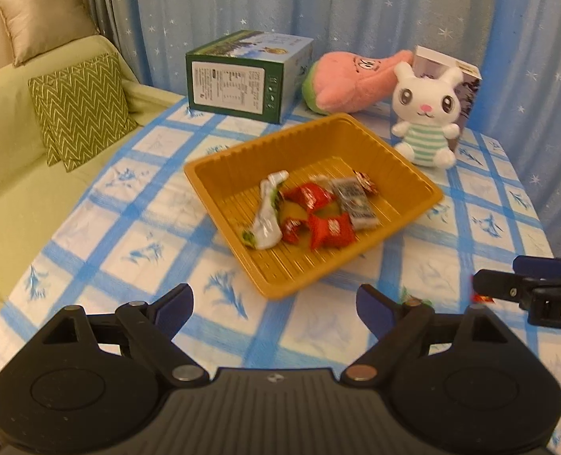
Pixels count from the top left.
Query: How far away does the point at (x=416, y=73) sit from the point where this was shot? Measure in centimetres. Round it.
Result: 45
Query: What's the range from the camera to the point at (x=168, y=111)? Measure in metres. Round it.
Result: 0.57
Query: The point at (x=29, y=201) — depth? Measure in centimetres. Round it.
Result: 82
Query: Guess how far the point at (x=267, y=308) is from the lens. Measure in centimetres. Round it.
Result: 31
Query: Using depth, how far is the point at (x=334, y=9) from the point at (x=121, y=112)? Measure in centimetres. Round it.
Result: 91
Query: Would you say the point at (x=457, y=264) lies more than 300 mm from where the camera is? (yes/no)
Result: Yes
